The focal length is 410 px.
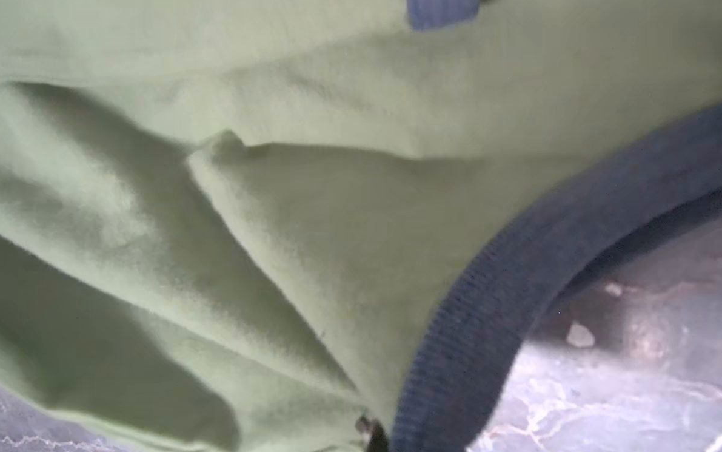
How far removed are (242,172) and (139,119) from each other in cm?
4.6

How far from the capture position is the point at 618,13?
0.270ft

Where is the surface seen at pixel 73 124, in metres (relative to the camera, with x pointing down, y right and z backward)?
(-0.035, -0.100, -0.160)

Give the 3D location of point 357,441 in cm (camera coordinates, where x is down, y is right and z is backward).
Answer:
(7.3, 0.0, -15.6)

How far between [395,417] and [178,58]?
0.387ft

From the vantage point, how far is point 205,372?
0.585 feet

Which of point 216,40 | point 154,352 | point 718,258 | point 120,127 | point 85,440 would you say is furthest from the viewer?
point 85,440

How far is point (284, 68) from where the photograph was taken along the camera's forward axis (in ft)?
0.398

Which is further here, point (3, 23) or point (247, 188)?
point (3, 23)

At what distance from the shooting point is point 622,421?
0.116 meters

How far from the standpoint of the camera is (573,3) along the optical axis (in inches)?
3.33

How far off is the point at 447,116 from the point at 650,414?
0.101 meters

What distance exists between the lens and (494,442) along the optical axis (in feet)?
0.449

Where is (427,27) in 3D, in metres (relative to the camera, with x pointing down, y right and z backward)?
(-0.046, 0.017, -0.097)

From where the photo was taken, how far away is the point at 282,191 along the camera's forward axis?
5.23 inches

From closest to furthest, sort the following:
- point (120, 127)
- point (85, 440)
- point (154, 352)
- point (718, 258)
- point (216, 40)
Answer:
1. point (718, 258)
2. point (216, 40)
3. point (120, 127)
4. point (154, 352)
5. point (85, 440)

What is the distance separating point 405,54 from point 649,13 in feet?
0.190

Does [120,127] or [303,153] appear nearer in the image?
[303,153]

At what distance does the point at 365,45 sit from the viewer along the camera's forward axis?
0.353 feet

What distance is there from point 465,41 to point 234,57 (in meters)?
0.070

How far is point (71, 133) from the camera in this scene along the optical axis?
0.160m

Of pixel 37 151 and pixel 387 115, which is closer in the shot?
pixel 387 115

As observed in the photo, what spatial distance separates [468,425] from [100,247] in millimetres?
142
